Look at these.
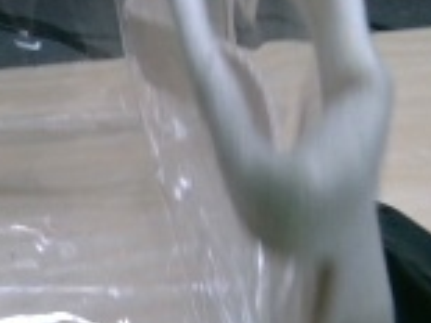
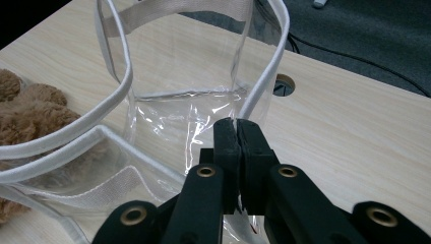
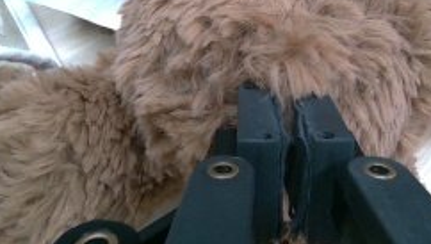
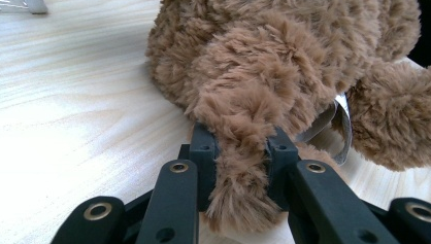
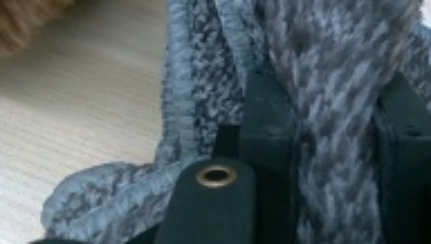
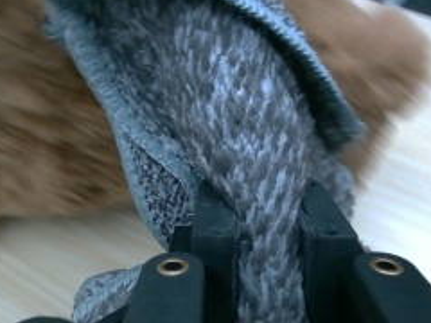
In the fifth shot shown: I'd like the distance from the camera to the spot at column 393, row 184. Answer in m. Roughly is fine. 0.07 meters
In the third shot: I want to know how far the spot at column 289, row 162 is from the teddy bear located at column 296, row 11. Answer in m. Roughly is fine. 0.05 meters
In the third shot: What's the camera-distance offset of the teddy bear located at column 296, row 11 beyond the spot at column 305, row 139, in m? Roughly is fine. 0.03 meters
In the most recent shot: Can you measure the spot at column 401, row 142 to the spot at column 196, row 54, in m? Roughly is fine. 0.22 meters
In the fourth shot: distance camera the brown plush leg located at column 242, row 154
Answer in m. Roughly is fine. 0.08 meters
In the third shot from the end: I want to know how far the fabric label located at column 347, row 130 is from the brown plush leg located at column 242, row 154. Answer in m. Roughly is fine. 0.10 meters
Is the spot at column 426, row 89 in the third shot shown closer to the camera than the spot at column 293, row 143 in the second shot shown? yep
